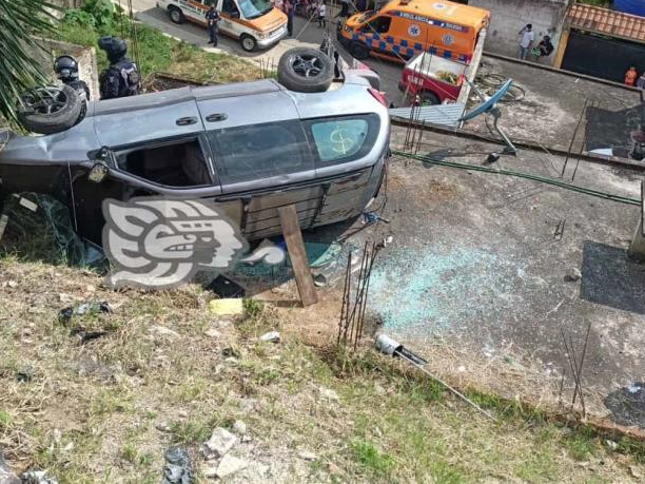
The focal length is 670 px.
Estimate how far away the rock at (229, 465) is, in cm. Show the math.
Endpoints: (215, 474), (247, 460)
Real span ~ 22.8 cm
Span in the image = sqrt((247 - 215)**2 + (474 - 460)**2) = 35 px
Depth = focal length * real span / span in the image = 670 * 22.8 / 35 = 436.5 cm
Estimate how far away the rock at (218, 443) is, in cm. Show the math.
Endpoints: (228, 429), (209, 455)
Real span ~ 21.7 cm
Span in the image = sqrt((228 - 209)**2 + (455 - 429)**2) = 32 px
Depth = focal length * real span / span in the image = 670 * 21.7 / 32 = 454.3 cm
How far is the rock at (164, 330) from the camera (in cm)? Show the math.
Endpoints: (149, 328), (180, 335)
Real span ~ 27.6 cm
Span in the image = sqrt((180 - 149)**2 + (335 - 328)**2) = 32 px
Depth = focal length * real span / span in the image = 670 * 27.6 / 32 = 577.9 cm
